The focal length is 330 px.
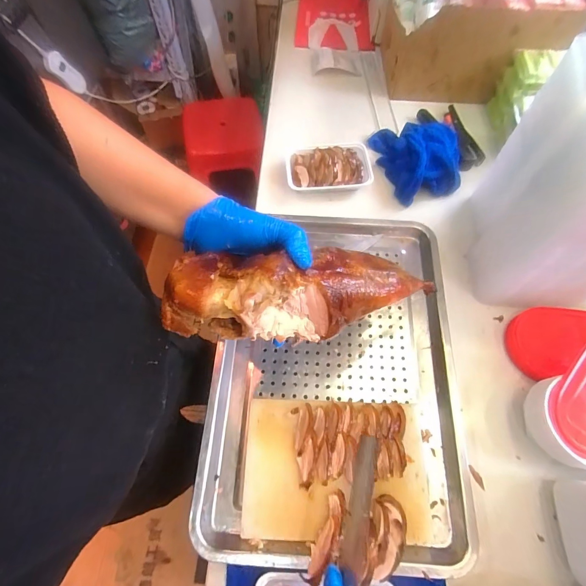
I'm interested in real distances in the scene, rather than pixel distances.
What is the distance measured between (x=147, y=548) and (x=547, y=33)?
5.354ft

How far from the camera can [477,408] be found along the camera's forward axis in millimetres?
494

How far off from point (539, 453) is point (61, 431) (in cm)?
58.1

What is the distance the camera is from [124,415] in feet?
0.891

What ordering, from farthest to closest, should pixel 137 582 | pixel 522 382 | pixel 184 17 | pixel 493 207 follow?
pixel 184 17
pixel 137 582
pixel 493 207
pixel 522 382

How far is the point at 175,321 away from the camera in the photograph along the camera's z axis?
27.8cm

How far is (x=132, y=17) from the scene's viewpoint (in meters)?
1.012

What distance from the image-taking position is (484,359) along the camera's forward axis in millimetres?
527

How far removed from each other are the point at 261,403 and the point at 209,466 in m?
0.101

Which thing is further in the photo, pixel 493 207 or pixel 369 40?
pixel 369 40

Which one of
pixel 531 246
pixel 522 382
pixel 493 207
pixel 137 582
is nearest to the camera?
pixel 531 246

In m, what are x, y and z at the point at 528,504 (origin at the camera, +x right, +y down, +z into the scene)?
(0.316, 0.284, 0.449)

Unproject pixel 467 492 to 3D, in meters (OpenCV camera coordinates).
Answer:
(0.224, 0.256, 0.429)

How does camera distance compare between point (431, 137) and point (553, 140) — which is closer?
point (553, 140)

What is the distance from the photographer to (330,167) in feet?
2.115

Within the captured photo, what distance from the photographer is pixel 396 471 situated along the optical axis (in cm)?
41.4

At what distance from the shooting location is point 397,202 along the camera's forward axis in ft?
2.179

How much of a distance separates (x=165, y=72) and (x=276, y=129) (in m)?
0.713

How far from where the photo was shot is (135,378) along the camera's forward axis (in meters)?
0.276

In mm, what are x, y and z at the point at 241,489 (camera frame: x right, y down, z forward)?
(-65, 250, 426)

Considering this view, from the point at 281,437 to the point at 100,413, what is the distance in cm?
24.4

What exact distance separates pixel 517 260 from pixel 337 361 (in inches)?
11.80

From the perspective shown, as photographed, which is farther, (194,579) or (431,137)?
(194,579)
